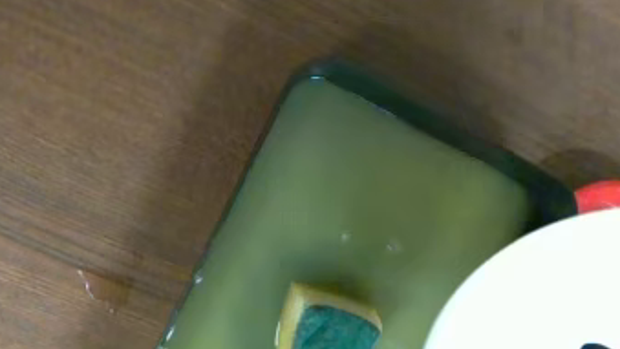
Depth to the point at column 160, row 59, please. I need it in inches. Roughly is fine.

13 in

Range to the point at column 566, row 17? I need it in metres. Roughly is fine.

0.37 m

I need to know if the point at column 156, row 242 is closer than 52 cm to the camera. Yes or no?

yes

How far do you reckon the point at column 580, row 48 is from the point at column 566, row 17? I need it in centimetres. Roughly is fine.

2 cm

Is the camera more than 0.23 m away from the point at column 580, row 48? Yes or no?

yes

